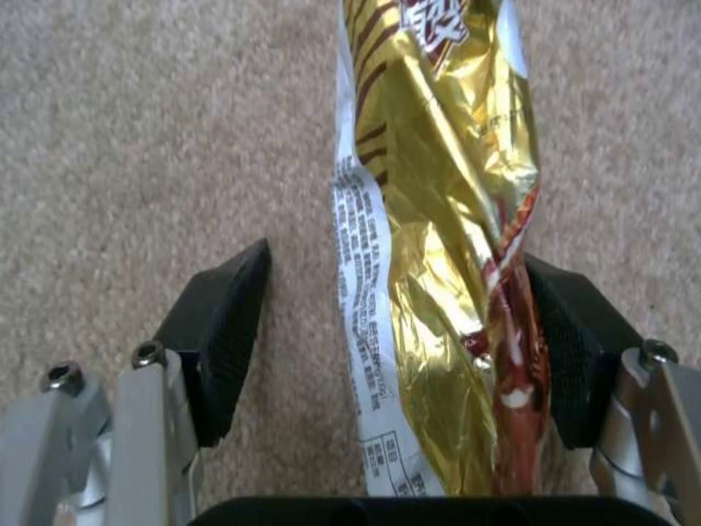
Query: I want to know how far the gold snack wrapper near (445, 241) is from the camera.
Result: Looks like 9.7 centimeters.
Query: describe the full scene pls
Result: A shiny gold wrapper with red and white parts lies crumpled on beige carpet. Two black gripper fingers on grey metal linkages come in from the left and right, with the wrapper between them. The wrapper has printed text along its white edge and runs out of the top of the frame.
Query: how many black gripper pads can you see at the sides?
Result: There are two, one on each side.
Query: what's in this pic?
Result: A crumpled metallic gold package on a carpet, between the jaws of a robotic gripper.
